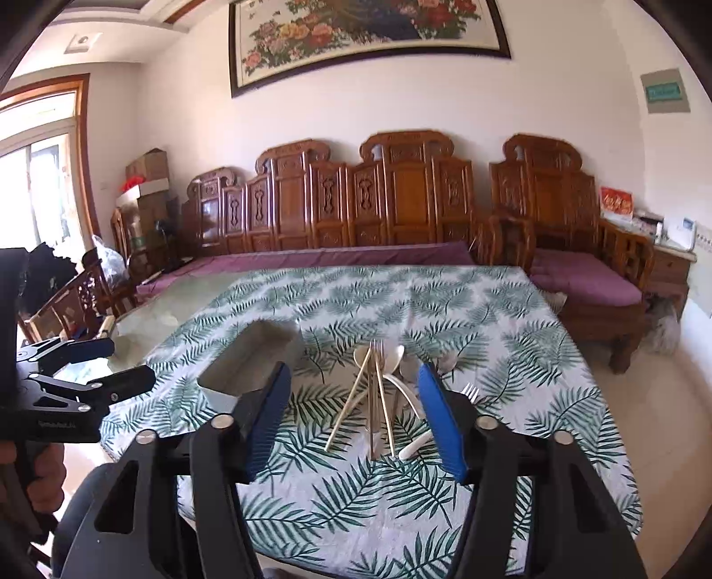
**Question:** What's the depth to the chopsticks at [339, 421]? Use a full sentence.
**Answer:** The range from the camera to the chopsticks at [339, 421] is 35.1 centimeters.

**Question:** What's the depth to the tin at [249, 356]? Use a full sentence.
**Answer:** The range from the camera to the tin at [249, 356] is 51.2 centimeters.

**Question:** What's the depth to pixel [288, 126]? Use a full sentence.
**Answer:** The range from the camera to pixel [288, 126] is 143.8 centimeters.

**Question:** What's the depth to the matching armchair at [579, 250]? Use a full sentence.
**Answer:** The range from the camera to the matching armchair at [579, 250] is 114.3 centimeters.

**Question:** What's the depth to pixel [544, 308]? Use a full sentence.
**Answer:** The range from the camera to pixel [544, 308] is 54.1 centimeters.

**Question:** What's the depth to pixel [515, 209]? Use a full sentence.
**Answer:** The range from the camera to pixel [515, 209] is 123.0 centimeters.

